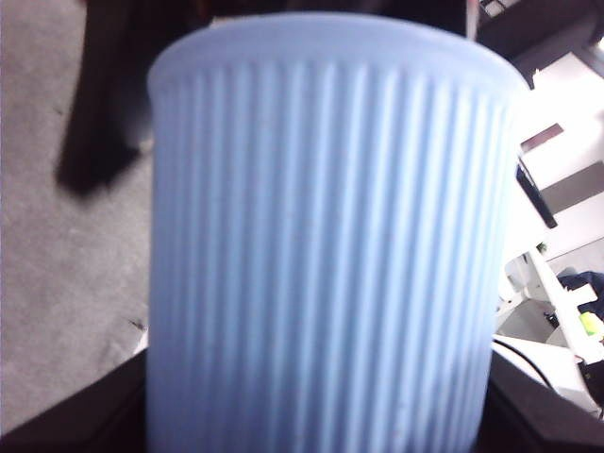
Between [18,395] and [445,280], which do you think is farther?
[18,395]

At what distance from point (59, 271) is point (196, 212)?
0.750ft

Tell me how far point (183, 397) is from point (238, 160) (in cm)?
3.8

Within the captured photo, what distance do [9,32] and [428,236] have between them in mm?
365

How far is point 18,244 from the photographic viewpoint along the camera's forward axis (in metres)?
0.24

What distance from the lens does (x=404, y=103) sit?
0.194 feet

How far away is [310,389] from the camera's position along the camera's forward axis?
62mm

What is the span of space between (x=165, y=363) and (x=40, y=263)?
217mm

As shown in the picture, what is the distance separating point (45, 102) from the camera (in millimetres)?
300

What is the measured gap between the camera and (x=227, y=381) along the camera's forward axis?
6.3 centimetres

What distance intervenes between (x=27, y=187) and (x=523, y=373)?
282 mm

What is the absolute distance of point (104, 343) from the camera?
0.25 meters

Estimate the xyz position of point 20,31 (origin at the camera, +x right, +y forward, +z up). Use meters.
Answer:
(-0.214, 0.312, 0.142)

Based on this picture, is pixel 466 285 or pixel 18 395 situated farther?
pixel 18 395

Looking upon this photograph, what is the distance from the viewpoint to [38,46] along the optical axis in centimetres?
31.9

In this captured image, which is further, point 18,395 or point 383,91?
point 18,395

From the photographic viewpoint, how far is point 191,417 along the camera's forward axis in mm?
67

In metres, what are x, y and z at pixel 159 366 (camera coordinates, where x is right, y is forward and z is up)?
(-0.026, 0.072, -0.024)

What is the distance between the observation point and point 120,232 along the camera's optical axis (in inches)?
11.65

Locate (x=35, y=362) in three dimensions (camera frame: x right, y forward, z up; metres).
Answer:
(-0.141, 0.218, -0.069)

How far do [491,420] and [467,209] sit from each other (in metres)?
0.04
